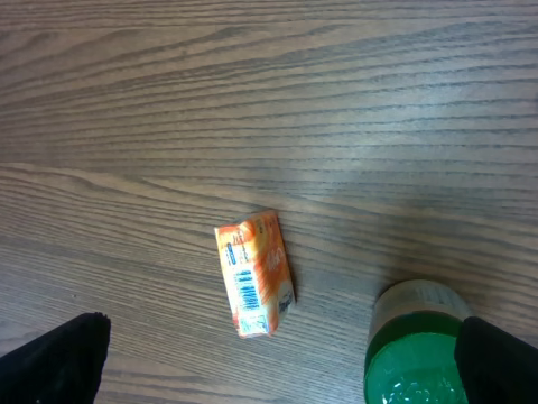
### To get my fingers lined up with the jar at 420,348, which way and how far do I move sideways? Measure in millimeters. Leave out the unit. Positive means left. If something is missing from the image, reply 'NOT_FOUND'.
-63

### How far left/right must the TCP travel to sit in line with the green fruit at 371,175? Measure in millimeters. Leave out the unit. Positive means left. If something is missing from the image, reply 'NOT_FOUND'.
NOT_FOUND

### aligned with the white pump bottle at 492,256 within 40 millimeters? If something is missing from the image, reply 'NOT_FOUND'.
NOT_FOUND

